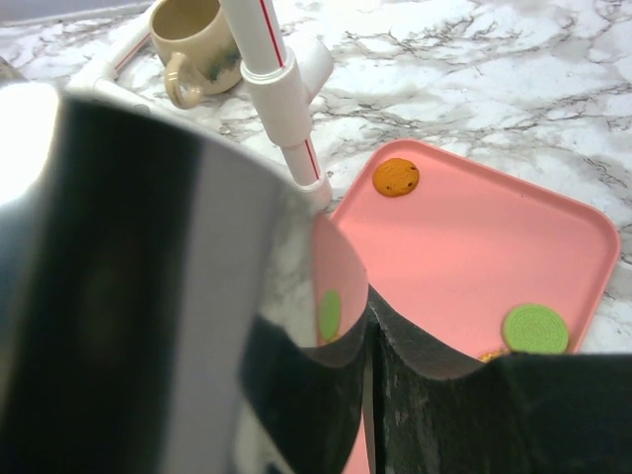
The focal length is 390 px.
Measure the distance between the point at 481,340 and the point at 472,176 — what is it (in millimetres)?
151

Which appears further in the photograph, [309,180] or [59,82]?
[59,82]

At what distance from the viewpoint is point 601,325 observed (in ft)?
0.962

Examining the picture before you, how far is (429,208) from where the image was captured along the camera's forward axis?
0.356 metres

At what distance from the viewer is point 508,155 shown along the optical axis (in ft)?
1.203

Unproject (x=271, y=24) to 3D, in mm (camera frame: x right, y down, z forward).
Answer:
(-25, -112, 199)

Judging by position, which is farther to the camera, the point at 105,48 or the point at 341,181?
the point at 105,48

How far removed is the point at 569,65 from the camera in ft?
1.292

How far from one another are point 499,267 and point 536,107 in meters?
0.179

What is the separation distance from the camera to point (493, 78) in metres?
0.406

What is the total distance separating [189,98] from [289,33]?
0.173 metres

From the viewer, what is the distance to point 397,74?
434mm

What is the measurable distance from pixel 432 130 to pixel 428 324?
198 millimetres

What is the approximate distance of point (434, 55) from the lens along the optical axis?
0.434 metres

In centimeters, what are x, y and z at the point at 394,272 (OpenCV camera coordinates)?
(6.6, 2.8, 33.9)

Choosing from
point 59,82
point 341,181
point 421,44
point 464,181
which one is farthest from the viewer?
point 59,82

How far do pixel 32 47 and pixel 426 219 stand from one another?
66.2 centimetres

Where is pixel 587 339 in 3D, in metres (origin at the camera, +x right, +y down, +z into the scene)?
(0.204, 0.076, 0.292)

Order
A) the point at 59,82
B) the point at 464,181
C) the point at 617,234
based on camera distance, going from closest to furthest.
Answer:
the point at 617,234
the point at 464,181
the point at 59,82

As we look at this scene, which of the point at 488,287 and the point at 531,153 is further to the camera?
the point at 531,153

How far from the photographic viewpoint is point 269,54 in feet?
0.692

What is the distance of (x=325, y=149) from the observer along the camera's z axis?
41.1cm

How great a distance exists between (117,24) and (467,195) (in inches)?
22.62
